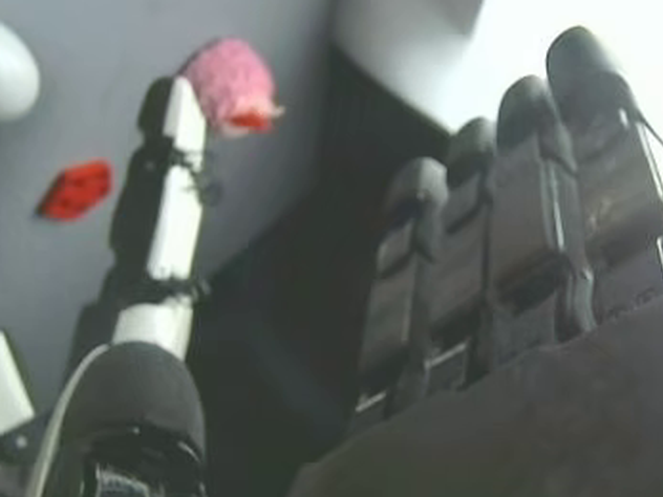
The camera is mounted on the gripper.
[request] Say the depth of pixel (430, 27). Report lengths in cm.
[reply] roughly 45.7 centimetres
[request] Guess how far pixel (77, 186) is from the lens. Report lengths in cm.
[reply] roughly 41.7 centimetres
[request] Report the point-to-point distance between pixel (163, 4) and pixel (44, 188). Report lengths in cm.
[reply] roughly 13.5 centimetres
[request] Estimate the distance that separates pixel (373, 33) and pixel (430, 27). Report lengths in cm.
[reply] roughly 5.9 centimetres
